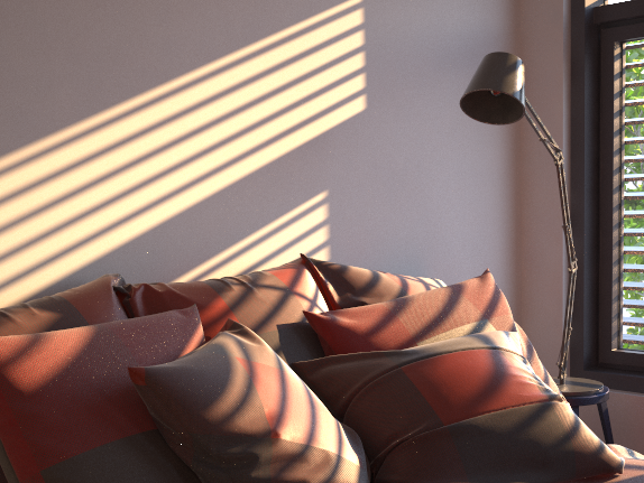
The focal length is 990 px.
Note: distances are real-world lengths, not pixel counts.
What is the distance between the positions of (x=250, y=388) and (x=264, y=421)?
0.10m

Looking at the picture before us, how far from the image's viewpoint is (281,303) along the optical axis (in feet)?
9.05

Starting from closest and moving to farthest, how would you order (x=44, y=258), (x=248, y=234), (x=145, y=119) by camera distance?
(x=44, y=258) → (x=145, y=119) → (x=248, y=234)

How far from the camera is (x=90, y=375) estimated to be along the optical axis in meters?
2.03

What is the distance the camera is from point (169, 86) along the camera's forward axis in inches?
114

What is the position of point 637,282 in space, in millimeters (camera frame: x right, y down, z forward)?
(1212, 165, 3935)

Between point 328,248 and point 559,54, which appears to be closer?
point 328,248

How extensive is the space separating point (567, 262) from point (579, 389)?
65 cm

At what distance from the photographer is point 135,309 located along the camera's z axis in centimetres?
254

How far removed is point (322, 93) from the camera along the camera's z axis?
3320 millimetres

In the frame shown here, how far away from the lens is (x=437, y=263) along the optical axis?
374 centimetres

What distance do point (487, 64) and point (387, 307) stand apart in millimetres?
811

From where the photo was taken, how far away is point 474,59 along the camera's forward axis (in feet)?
12.7

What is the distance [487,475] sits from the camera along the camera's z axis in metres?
2.23

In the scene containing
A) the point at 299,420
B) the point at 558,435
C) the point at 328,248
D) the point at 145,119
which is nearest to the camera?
the point at 299,420

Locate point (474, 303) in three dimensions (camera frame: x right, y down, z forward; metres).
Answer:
(0.44, 0.18, 2.95)

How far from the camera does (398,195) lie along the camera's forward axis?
3.59m

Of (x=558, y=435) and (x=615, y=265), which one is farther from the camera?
(x=615, y=265)

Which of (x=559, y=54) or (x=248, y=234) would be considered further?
(x=559, y=54)

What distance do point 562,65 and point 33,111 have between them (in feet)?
7.06

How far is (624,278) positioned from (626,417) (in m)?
0.55

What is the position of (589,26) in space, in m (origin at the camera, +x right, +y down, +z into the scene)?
(1.00, -0.80, 3.93)

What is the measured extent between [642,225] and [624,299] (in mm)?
296
